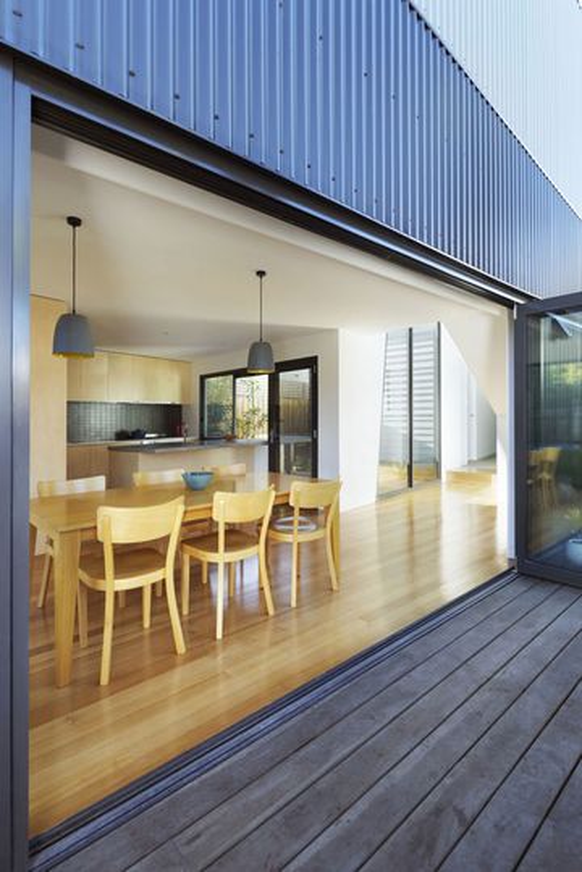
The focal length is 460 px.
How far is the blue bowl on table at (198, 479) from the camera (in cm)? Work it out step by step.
Endpoints: (183, 479), (213, 478)
True span ≈ 22.3 cm
Span in pixels = √((213 - 183)² + (479 - 478)²) = 30 px
Distance from the camera = focal length × true span / span in pixels = 460 × 22.3 / 30 = 341.9 cm
